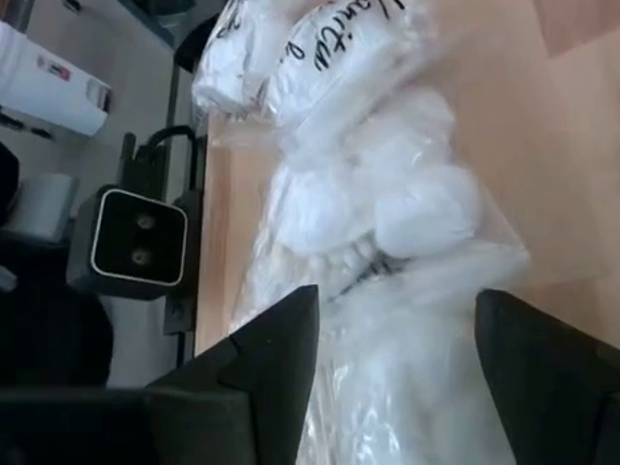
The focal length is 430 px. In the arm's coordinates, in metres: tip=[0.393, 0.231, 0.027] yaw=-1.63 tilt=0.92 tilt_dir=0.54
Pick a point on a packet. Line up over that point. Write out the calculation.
Packet: at (388, 274)
Spot straight below the gripper: (424, 307)
Gap right in the image ≈ -0.009 m
Gap up in the image ≈ 0.011 m
Image right, in the arm's axes = (cos(yaw), sin(yaw)) = (cos(-1.63), sin(-1.63)) = (-0.059, -0.998)
Image up, in the arm's axes = (-sin(yaw), cos(yaw)) = (0.998, -0.059)
Move = gap right · image right + gap up · image up = -0.009 · (-0.059, -0.998) + 0.011 · (0.998, -0.059) = (0.012, 0.008) m
Goal = tip + move = (0.393, 0.231) + (0.012, 0.008) = (0.405, 0.239) m
Distance to move = √(0.012² + 0.008²) = 0.014 m
Lined up before moving (within 0.02 m)? 0.014 < 0.02, so yes
